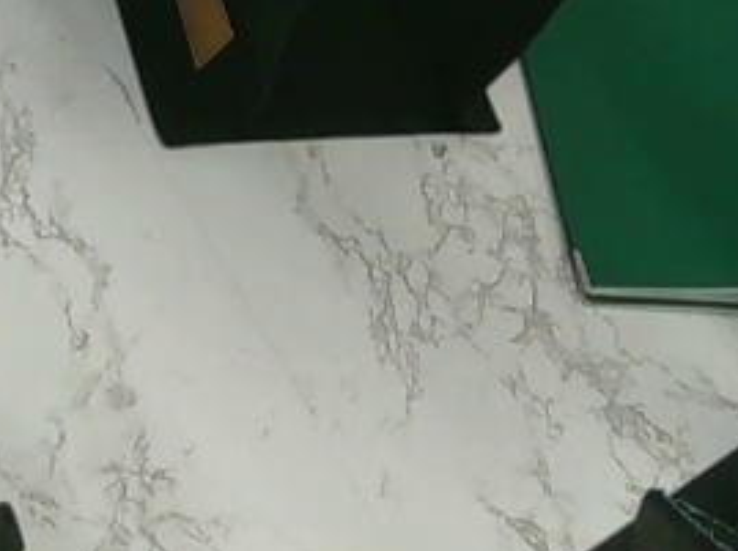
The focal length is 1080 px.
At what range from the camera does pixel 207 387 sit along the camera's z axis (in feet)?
1.590

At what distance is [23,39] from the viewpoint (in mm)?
536

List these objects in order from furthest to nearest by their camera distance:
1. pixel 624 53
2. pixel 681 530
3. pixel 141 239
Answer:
pixel 624 53 > pixel 141 239 > pixel 681 530

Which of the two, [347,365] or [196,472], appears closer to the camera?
[196,472]

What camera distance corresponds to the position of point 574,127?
659 mm

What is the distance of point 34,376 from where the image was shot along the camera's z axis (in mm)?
453

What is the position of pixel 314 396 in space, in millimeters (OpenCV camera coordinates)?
(-26, 58, 506)

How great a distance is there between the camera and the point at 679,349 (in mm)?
626

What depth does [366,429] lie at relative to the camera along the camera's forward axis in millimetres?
510

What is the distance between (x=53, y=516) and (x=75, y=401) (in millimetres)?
52

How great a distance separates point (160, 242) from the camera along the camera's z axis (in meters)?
0.512

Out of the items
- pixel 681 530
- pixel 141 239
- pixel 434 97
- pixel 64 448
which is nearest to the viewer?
pixel 681 530

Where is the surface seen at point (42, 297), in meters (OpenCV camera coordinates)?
(-0.145, 0.010, 0.472)

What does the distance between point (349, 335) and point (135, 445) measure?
0.126m

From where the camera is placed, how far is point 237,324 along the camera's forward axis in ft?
1.665

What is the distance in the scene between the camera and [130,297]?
19.31 inches

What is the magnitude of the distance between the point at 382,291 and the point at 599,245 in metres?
0.143

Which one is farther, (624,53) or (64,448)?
(624,53)

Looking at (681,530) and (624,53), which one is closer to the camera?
(681,530)

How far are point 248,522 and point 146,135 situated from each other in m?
0.200

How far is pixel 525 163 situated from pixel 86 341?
29.2cm

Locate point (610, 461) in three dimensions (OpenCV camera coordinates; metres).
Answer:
(0.127, 0.099, 0.564)

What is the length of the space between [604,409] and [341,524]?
0.176 meters
